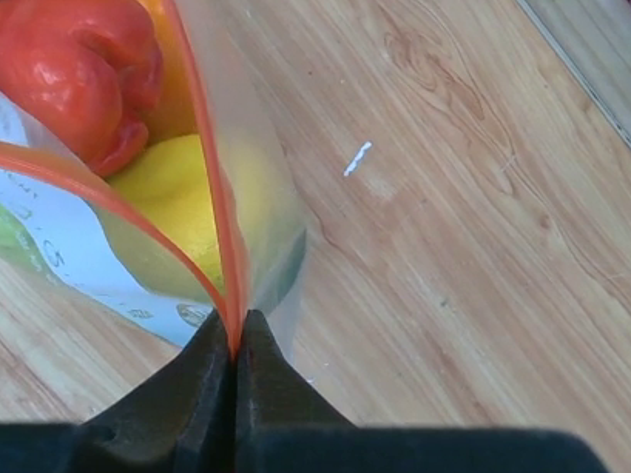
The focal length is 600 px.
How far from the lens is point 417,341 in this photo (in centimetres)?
38.6

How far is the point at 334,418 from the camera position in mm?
82

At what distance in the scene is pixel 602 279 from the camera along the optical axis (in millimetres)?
422

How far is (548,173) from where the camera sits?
0.410m

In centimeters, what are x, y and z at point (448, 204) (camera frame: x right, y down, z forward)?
(8.4, -2.0, 39.0)

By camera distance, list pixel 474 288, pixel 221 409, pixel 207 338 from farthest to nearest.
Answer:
pixel 474 288 → pixel 207 338 → pixel 221 409

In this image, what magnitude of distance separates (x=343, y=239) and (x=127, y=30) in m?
0.194

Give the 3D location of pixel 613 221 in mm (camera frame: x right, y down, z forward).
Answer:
(201, -10, 424)

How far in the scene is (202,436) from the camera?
7.2cm

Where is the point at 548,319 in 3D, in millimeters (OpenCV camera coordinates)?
(154, 56, 411)

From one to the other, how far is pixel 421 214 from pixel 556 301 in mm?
112

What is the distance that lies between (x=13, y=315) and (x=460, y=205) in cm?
27.8

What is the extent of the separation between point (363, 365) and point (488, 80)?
0.199 metres

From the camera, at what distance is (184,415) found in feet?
0.264

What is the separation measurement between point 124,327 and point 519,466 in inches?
12.94

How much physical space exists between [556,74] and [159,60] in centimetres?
28.4

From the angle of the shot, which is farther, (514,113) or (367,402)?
(514,113)

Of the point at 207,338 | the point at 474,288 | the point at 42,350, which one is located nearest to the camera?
the point at 207,338

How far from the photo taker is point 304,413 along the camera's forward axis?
0.083 m

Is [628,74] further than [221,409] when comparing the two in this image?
Yes

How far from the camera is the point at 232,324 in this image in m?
0.127

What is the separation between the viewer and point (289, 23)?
14.22 inches

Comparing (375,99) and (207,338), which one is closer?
(207,338)
